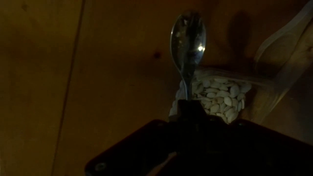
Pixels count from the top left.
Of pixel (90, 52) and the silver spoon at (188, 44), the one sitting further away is pixel (90, 52).
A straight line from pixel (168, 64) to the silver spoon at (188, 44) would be 11.0 centimeters long.
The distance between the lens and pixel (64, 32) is 21.3 centimeters.
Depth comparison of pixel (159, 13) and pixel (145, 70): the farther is pixel (145, 70).
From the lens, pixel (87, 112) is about 27.9 centimeters away.
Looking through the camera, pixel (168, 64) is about 26.6 centimeters away.
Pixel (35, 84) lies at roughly 23.9 centimeters from the camera.
